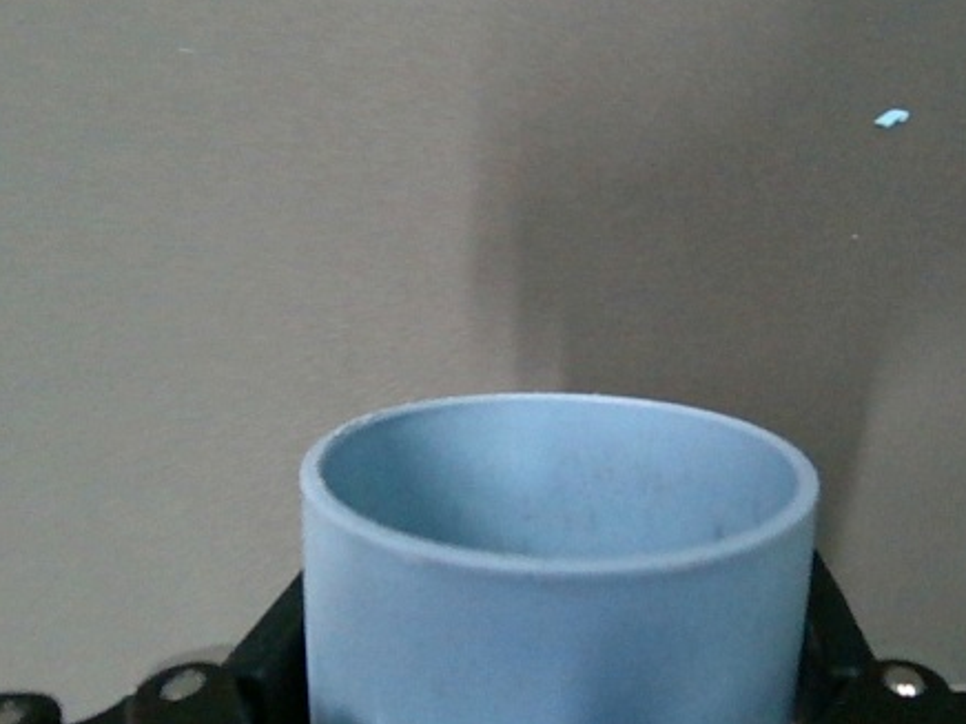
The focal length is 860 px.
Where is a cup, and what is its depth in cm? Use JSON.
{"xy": [559, 581], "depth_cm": 9.6}
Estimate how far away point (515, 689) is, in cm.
9.8
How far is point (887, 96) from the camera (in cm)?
19.5
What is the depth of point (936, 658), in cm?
22.1
